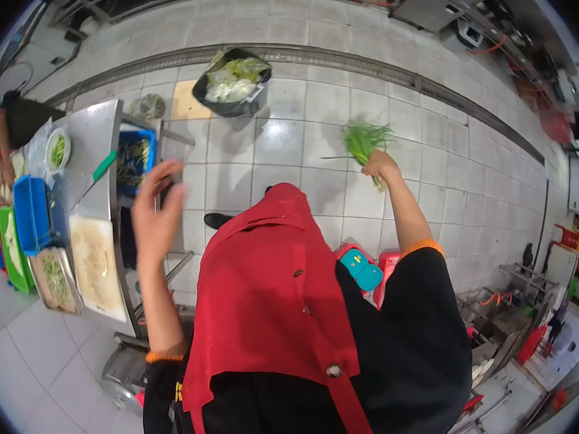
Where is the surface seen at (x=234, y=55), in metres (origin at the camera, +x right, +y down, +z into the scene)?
(-0.253, -0.745, 0.806)

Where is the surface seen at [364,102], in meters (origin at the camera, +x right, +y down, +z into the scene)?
(0.506, -0.787, 1.321)

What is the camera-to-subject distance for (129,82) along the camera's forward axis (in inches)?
45.41

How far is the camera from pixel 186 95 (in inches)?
49.03

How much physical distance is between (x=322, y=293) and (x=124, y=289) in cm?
66.2

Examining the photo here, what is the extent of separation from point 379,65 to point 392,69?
120mm

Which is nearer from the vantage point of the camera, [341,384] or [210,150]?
[341,384]

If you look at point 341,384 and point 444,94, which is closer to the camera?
point 341,384

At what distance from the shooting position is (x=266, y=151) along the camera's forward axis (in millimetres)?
1339

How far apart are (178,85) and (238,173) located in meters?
0.81

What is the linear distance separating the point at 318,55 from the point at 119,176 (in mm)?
1462

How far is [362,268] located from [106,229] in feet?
4.35

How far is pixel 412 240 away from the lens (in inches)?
15.50

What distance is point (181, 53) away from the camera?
116.5 cm

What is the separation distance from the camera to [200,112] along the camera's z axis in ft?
4.14

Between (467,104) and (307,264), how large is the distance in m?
2.21

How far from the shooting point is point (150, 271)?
0.27 m

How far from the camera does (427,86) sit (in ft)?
4.39

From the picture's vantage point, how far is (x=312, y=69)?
129.0cm

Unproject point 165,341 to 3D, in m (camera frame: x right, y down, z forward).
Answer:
(-0.216, 0.214, 0.298)
